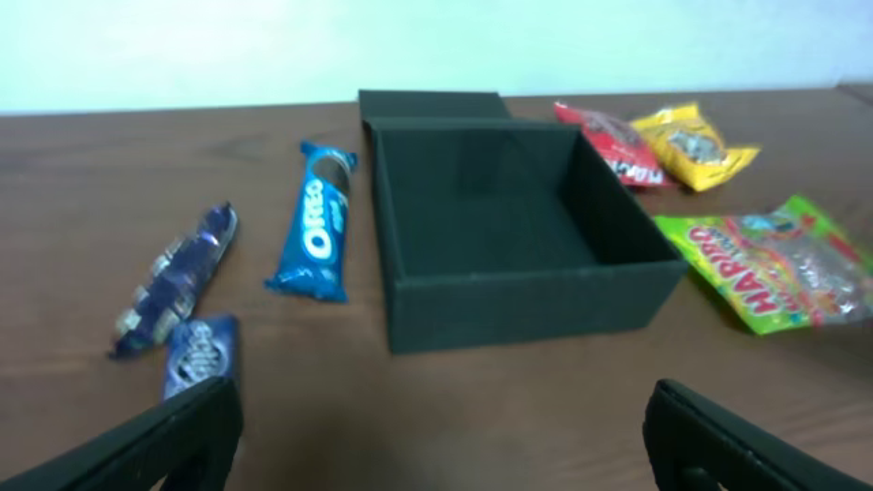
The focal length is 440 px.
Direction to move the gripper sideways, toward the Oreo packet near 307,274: left.
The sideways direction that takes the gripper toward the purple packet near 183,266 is left.
